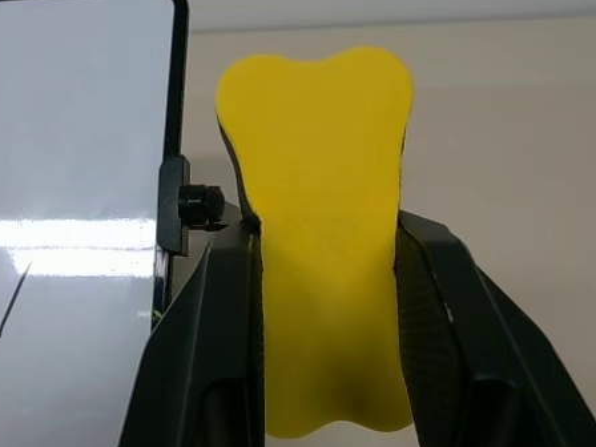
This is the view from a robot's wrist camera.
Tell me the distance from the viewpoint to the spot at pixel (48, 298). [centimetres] 17.8 centimetres
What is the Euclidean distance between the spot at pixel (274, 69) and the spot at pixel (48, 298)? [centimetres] 12.5 centimetres
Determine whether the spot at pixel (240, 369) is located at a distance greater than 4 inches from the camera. no
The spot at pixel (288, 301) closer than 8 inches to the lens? yes
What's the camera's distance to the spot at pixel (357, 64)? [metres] 0.102 metres
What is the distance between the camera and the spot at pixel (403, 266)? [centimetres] 9.0 centimetres
